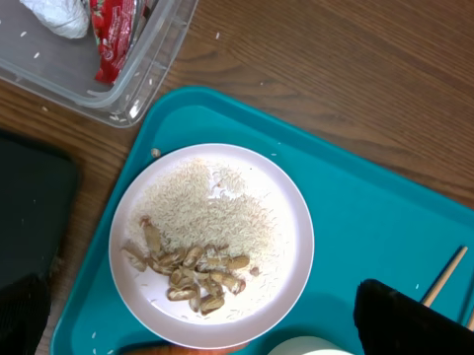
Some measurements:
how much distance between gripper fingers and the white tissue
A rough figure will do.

10 inches

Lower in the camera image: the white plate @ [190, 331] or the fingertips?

the white plate @ [190, 331]

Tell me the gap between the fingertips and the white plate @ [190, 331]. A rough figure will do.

9 inches

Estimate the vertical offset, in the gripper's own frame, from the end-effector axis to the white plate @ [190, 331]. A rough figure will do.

down 7 inches

